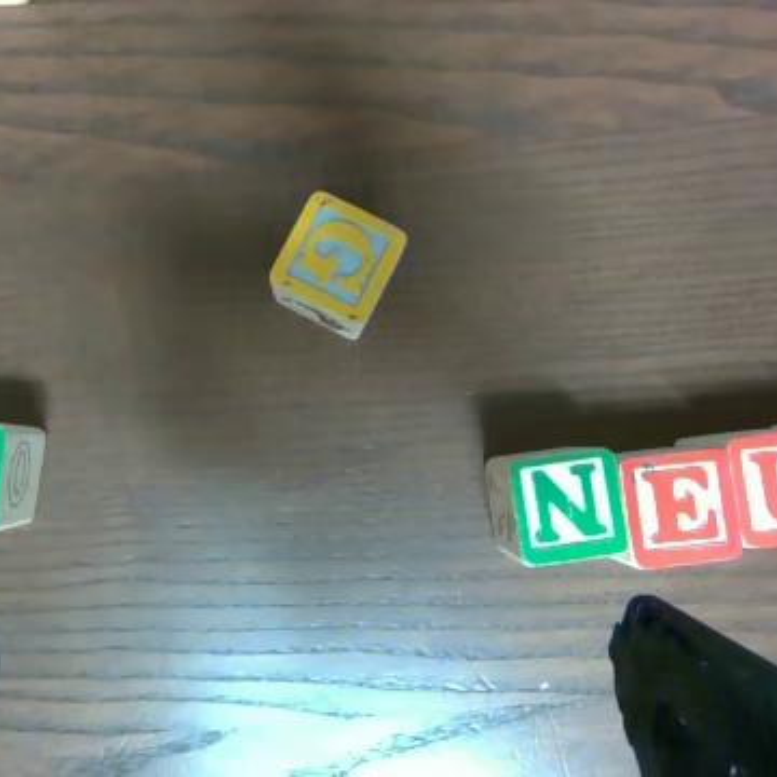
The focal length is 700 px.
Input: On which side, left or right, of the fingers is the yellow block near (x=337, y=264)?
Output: right
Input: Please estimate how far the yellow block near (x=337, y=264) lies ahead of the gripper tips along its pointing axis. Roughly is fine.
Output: 12cm
